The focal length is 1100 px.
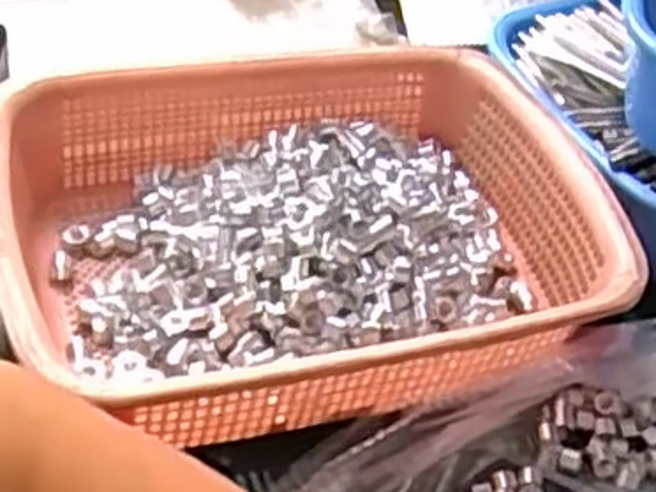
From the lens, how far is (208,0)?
2.304 feet

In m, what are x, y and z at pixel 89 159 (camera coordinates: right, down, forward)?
(-0.126, -0.046, 0.591)

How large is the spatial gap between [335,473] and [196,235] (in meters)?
0.140

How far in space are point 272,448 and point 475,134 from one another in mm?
226

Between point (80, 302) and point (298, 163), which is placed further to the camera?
point (298, 163)

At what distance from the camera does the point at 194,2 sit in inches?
27.62

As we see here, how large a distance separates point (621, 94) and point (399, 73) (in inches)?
4.98

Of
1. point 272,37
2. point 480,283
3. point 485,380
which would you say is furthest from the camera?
point 272,37

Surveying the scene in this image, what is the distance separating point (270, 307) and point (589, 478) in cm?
16.7

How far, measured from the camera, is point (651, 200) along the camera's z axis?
0.569m

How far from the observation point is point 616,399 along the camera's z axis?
0.536m

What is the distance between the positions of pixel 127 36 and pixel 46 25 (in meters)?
0.049

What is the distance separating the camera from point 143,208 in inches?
22.85

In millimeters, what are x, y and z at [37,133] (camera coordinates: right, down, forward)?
(-145, -57, 561)

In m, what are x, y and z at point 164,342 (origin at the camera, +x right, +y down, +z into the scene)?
(-0.075, 0.044, 0.520)

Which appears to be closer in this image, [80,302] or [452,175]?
[80,302]

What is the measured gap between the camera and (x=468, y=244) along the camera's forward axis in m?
0.602

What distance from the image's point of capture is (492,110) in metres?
0.618

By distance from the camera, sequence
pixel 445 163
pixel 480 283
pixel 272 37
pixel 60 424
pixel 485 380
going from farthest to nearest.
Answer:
pixel 272 37, pixel 445 163, pixel 480 283, pixel 485 380, pixel 60 424

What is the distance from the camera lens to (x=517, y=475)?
50.1 cm

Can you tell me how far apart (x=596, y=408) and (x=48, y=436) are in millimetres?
302

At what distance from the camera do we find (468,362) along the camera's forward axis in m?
0.511

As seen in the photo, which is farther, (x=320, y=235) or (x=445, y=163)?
(x=445, y=163)
